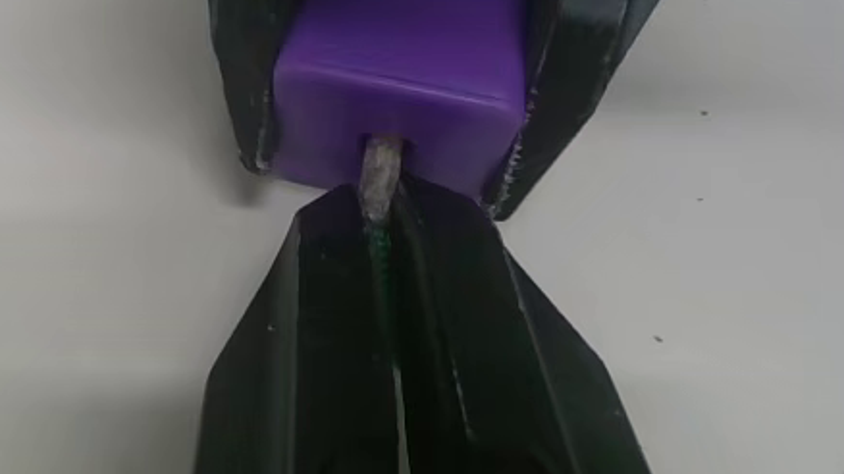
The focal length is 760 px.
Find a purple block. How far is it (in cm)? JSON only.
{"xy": [407, 39], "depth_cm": 8.7}
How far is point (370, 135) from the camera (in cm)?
9.1
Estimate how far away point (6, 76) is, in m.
0.11
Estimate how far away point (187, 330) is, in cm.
9.4
